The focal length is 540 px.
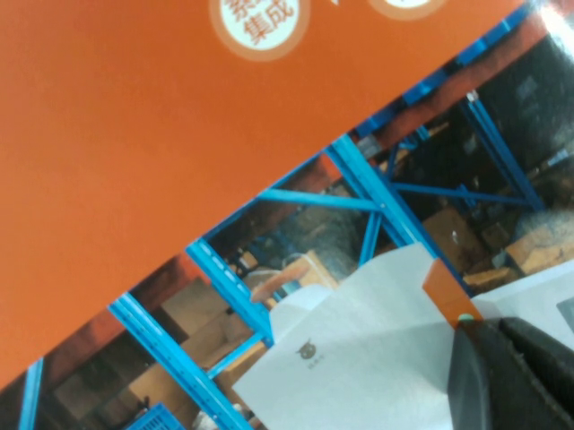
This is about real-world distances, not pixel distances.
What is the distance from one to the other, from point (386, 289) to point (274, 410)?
31 millimetres

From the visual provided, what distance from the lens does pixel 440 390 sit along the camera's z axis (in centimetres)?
10.6

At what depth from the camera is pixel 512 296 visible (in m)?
0.104

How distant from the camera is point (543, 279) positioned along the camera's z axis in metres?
0.103

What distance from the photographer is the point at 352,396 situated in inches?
4.05

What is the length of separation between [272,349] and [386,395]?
0.078 feet

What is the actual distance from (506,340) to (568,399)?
15 millimetres

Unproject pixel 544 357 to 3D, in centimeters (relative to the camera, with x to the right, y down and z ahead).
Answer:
(4.4, 2.3, 9.2)

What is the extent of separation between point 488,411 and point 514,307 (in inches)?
1.31

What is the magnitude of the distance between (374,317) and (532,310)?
30mm

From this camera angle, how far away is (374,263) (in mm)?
100

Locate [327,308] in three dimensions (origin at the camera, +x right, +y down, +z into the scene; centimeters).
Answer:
(0.8, 1.7, 10.2)

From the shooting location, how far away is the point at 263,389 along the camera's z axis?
10.3cm

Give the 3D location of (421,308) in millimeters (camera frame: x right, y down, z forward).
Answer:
(26, 16, 102)

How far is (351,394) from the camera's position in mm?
103

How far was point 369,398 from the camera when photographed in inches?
4.08

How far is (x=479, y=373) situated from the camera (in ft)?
0.290
